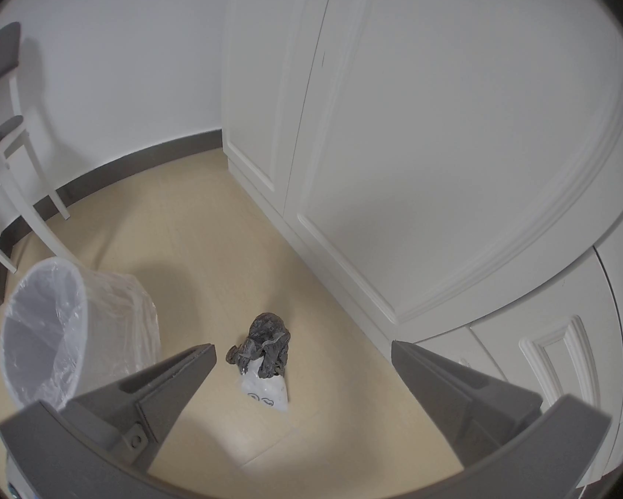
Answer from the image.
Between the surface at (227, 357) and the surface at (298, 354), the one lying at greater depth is the surface at (298, 354).
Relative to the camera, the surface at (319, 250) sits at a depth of 16 inches.
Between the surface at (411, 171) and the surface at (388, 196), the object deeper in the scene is the surface at (388, 196).
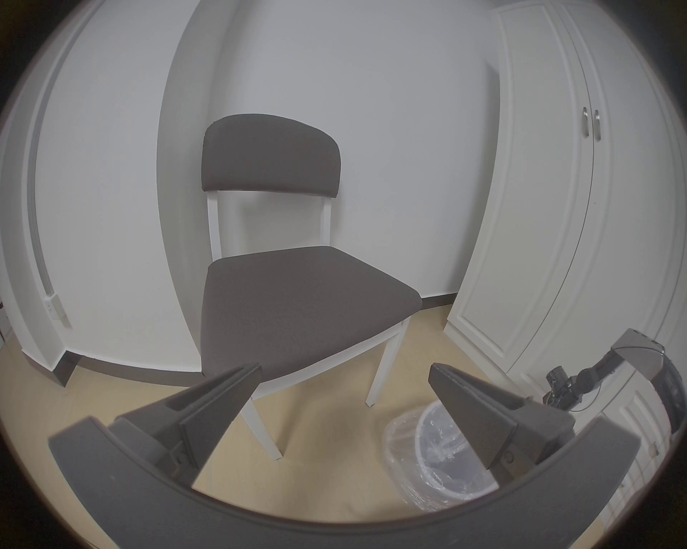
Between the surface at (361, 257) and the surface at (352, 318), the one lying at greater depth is the surface at (361, 257).
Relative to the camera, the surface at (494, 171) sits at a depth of 22 inches.
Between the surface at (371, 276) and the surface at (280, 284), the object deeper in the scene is the surface at (371, 276).
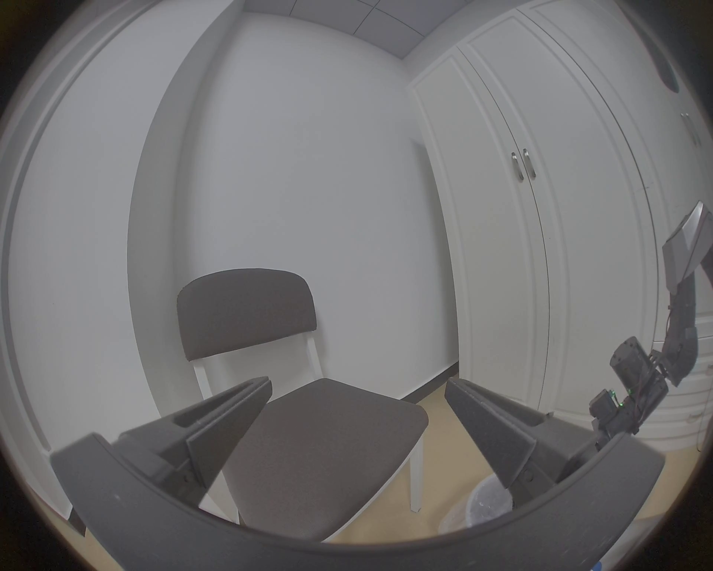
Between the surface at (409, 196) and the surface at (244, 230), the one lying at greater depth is the surface at (409, 196).
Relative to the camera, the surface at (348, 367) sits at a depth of 30 inches.
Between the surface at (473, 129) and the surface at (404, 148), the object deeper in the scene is the surface at (404, 148).
